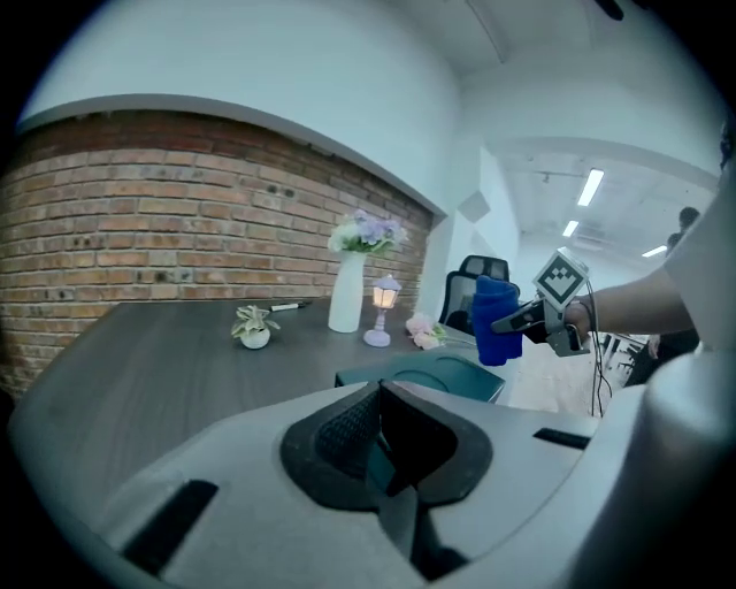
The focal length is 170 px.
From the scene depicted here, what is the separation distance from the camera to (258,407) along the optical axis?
195 millimetres

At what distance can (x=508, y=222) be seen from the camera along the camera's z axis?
253.0cm

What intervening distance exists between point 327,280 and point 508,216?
11.093 feet

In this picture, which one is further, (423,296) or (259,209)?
(423,296)

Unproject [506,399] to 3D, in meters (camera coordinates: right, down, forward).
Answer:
(0.276, 0.216, 0.273)

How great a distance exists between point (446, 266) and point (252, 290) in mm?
1213

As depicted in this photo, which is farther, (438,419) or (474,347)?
(474,347)

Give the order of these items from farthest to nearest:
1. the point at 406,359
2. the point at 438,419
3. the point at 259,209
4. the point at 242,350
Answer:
the point at 259,209 > the point at 242,350 > the point at 406,359 > the point at 438,419

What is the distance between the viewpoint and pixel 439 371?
10.08 inches

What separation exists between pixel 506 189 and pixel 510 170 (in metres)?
0.34

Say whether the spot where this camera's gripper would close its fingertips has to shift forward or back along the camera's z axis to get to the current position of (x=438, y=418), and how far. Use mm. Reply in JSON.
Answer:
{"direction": "back", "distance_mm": 47}

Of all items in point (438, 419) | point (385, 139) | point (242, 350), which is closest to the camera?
point (438, 419)

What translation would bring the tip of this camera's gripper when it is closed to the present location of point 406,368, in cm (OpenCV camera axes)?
(4.4, 6.0, 14.2)

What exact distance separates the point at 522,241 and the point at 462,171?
4.03 meters

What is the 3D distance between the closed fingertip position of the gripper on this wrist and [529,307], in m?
0.27

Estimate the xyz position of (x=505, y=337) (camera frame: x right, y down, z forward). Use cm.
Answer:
(25.1, 8.1, 27.7)

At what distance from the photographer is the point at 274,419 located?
0.06 m

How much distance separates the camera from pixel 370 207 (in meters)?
0.89

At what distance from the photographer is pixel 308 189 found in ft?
2.15

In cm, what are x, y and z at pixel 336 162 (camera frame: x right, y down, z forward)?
(-16.8, -61.7, 69.0)

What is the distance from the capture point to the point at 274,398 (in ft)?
0.72

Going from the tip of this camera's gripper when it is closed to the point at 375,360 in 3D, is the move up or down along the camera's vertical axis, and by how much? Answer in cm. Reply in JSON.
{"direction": "down", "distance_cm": 9.8}

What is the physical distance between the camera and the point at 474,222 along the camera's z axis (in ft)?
4.49

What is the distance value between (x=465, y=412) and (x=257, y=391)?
0.29 m

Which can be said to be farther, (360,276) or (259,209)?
(259,209)

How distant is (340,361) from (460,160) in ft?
5.07

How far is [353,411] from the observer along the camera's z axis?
0.249 feet
